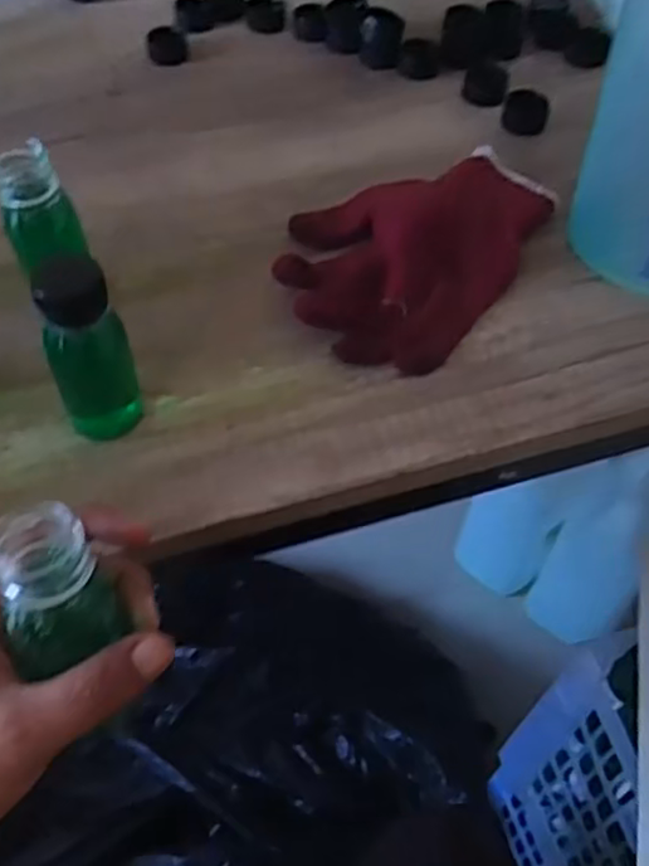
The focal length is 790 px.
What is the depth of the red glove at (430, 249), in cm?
47.7
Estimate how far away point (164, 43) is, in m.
0.615
